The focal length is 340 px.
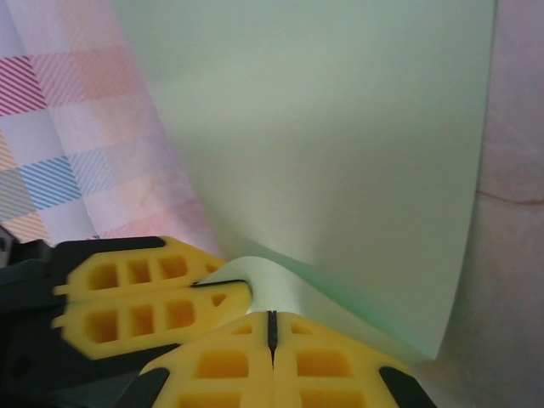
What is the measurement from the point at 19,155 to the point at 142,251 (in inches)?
23.55

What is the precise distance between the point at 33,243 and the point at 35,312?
0.182 feet

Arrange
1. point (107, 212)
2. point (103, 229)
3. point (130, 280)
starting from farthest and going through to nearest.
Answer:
point (103, 229) → point (107, 212) → point (130, 280)

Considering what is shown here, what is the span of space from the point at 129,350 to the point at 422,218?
9.1 centimetres

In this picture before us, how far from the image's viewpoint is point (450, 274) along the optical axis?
6.1 cm

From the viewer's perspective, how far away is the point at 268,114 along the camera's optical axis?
0.291 feet

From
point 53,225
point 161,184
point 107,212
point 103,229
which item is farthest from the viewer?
point 53,225

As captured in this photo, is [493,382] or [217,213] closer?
[493,382]

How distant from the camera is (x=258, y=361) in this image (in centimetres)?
6.5

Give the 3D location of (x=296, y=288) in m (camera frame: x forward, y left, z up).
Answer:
(0.104, -0.009, -0.026)

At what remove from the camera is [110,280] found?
12.4cm

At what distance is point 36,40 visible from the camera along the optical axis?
0.379 m

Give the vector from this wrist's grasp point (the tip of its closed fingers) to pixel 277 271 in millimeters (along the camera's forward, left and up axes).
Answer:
(17, -2, 13)

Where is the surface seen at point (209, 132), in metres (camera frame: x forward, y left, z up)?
(0.118, 0.021, 0.026)

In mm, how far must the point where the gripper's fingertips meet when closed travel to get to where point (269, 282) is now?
24

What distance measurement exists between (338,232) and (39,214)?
2.276ft

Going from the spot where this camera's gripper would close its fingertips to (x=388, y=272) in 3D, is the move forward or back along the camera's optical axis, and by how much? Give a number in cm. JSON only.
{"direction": "back", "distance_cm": 1.9}

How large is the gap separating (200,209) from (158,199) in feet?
0.201

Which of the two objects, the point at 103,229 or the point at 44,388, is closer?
the point at 44,388

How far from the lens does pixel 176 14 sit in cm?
10.7

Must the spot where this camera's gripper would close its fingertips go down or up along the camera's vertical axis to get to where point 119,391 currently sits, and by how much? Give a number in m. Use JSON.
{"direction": "down", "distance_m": 0.021}

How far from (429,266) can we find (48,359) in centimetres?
10.4

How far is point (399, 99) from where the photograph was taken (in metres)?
0.058

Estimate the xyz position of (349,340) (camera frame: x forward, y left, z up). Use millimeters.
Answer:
(73, -18, -29)

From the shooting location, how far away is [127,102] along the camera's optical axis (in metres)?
0.183

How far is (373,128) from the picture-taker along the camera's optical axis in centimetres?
6.4
